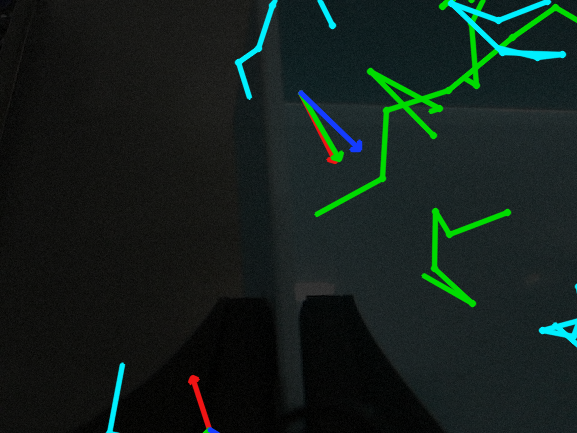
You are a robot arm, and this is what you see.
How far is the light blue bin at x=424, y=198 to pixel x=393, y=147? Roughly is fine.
3 centimeters
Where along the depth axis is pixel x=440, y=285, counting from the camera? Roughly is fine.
20 centimeters
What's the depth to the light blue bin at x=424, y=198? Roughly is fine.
21 centimeters
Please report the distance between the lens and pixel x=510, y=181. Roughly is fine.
22 centimeters
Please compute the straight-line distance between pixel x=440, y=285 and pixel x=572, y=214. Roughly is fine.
7 centimeters
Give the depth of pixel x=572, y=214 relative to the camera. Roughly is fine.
21 centimeters
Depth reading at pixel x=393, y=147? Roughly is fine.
22 centimeters
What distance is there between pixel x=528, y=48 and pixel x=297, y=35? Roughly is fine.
11 centimeters
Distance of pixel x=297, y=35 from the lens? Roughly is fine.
19 centimeters
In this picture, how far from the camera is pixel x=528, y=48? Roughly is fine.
21 centimeters
